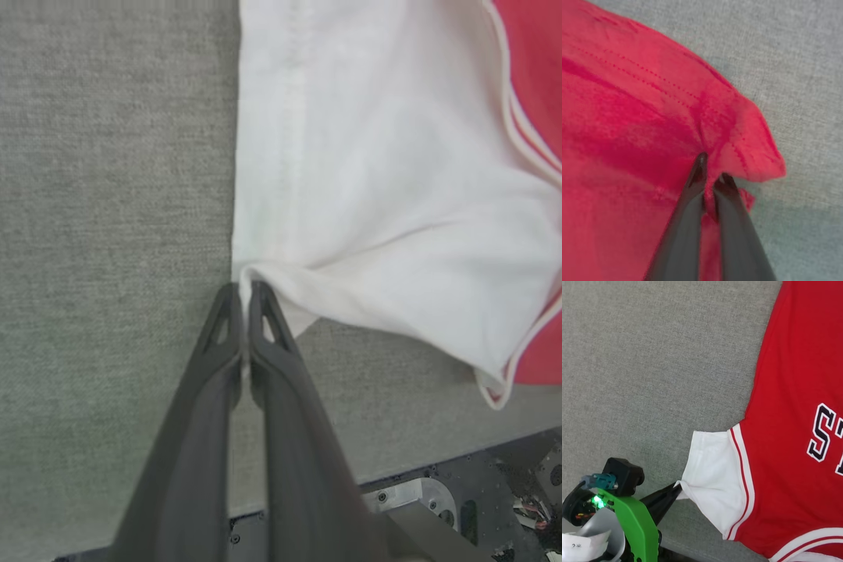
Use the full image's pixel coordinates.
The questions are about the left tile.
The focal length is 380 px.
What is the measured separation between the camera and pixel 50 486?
0.102 meters

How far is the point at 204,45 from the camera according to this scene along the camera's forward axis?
9.5 centimetres

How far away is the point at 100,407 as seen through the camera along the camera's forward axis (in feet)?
0.336

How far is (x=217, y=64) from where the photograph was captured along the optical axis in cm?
9.7

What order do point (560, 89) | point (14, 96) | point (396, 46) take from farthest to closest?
1. point (560, 89)
2. point (396, 46)
3. point (14, 96)

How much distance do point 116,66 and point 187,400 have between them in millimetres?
82

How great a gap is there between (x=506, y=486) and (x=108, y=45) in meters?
0.515

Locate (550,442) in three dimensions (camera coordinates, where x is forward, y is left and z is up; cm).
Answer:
(41.2, -26.9, -16.2)

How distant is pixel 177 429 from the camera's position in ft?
0.206

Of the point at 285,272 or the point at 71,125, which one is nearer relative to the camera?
the point at 71,125

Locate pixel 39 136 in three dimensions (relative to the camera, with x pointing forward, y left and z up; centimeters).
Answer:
(8.4, 5.8, 3.5)

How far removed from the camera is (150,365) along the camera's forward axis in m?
0.105

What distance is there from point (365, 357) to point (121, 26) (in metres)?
0.121

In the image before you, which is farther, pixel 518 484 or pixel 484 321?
pixel 518 484

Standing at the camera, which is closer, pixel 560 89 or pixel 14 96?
pixel 14 96

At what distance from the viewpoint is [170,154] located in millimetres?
96

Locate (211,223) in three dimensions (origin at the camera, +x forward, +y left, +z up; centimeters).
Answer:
(10.4, 2.0, 1.6)

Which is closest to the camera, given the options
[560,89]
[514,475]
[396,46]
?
[396,46]

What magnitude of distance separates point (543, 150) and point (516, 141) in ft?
0.045

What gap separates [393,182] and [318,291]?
0.135 feet

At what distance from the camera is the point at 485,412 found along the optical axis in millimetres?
163

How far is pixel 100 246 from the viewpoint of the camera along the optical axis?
9.4 centimetres

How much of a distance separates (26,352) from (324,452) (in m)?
0.079
